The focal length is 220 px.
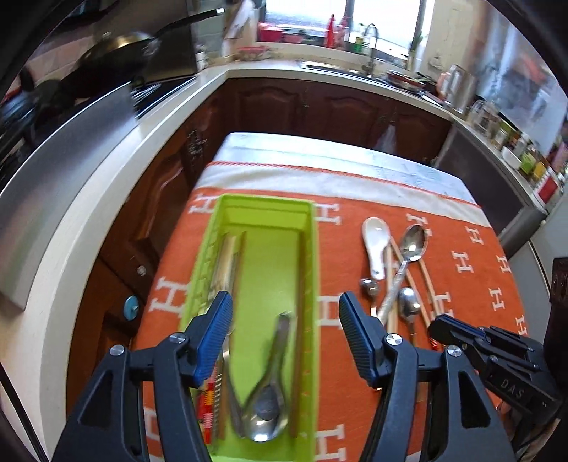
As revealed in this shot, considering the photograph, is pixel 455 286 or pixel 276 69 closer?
pixel 455 286

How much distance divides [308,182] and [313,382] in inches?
11.69

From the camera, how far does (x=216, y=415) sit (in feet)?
0.481

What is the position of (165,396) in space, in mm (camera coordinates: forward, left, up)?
(46, 35, -46)

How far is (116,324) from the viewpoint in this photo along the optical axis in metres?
0.222

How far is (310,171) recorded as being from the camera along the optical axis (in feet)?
1.228

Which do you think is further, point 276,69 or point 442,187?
point 276,69

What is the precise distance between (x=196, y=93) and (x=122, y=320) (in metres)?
0.491

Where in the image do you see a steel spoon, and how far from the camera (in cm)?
[266,398], 16.0 cm

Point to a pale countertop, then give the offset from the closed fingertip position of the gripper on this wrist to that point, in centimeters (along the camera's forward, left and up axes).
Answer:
(107, 199), offset (5.5, 20.0, 8.3)

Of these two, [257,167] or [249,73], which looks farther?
[249,73]

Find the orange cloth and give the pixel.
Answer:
[472,284]

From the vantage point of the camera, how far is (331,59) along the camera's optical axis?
3.121ft

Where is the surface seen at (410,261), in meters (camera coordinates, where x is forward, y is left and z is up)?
(0.270, -0.180, -0.027)

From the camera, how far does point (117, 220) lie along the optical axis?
231 millimetres

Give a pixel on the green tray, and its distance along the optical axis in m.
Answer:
[312, 270], 0.207 m

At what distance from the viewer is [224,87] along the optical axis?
0.683 metres

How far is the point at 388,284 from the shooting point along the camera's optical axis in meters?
0.248

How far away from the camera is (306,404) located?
0.470ft

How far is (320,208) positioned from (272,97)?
685 mm

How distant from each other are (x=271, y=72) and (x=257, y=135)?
17.45 inches
